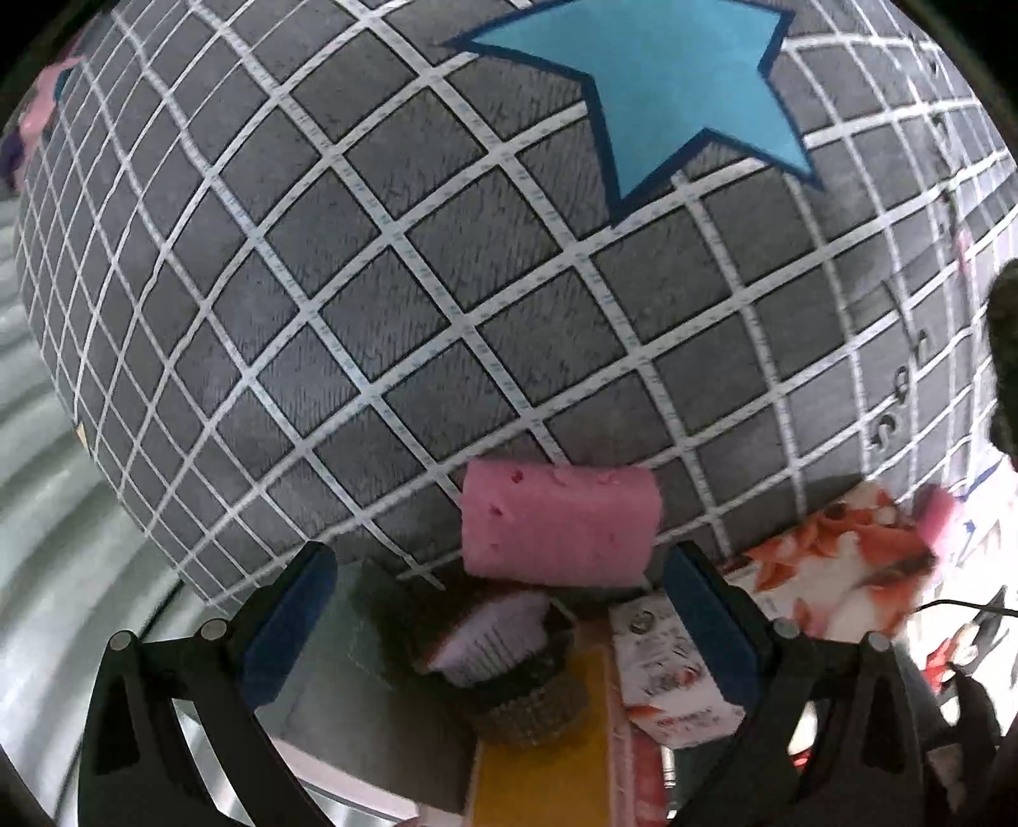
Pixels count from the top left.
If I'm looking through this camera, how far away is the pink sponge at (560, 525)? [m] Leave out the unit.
0.131
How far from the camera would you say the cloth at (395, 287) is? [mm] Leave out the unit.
120
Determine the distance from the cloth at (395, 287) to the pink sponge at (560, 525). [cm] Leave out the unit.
9.8
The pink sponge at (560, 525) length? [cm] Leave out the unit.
7.0
